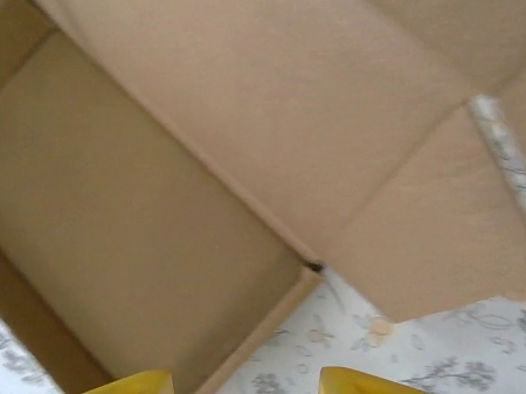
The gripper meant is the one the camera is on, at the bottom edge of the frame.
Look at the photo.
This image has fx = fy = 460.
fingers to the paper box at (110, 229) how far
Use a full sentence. The paper box at (110, 229) is located 10.0 in from the end effector's fingertips.
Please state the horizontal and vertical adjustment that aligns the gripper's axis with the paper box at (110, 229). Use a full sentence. The sideways and vertical offset from the gripper's axis to the paper box at (110, 229) is 3.7 in to the left and 3.0 in down.
